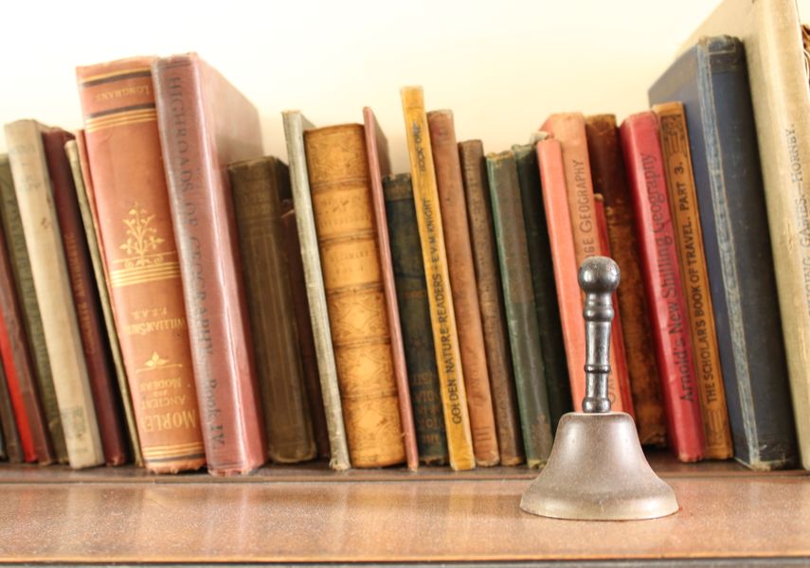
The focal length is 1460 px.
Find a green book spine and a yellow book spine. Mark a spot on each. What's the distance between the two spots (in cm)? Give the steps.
Green book spine: at (521, 308), depth: about 74.9 cm
Yellow book spine: at (437, 280), depth: about 74.7 cm
Offset across the image: about 4.6 cm
Depth offset = 74.9 - 74.7 = 0.2 cm
Distance = sqrt(offset across the image^2 + depth offset^2) = sqrt(4.6^2 + 0.2^2) = 4.6 cm
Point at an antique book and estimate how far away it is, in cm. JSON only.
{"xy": [737, 245], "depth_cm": 71.1}
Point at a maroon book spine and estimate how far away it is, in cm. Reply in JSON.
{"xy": [662, 282], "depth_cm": 74.4}
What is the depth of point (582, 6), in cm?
87.0
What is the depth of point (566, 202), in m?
0.744
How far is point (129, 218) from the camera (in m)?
0.759
